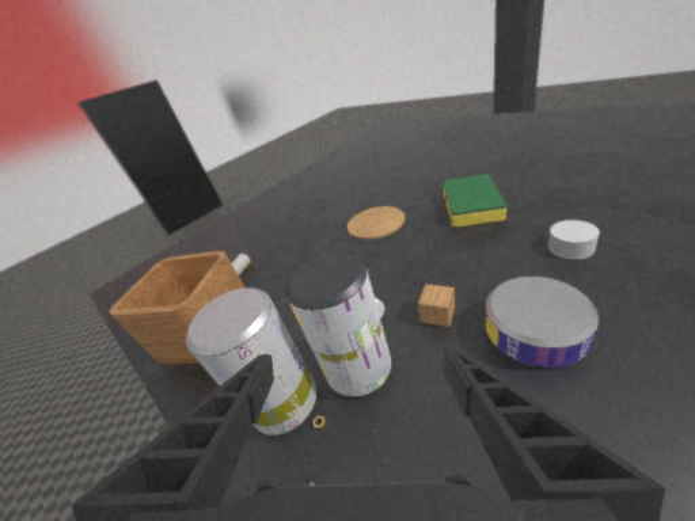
Question: I'm trying to figure out if point (x=3, y=384) or the bin at (x=173, y=289) is closer to the camera. Which?
Answer: the bin at (x=173, y=289)

Question: From the camera's point of view, how much farther is point (x=373, y=193) than the can at (x=341, y=322)?
Answer: 402 mm

Question: Give me the range from the camera to the coaster at (x=376, y=223).
Answer: 523 mm

Question: The cap at (x=573, y=239) closer than 180 mm to the lens? True or false?
Answer: false

Question: Depth estimate for the block at (x=436, y=305), please.
Answer: 312 mm

Question: Say the depth of the nut at (x=315, y=422).
Answer: 273 mm

Question: Please report the distance between the lens and point (x=330, y=316).
Answer: 223 mm

Question: In this picture, how far from the camera is point (x=278, y=319)?
Answer: 244 mm

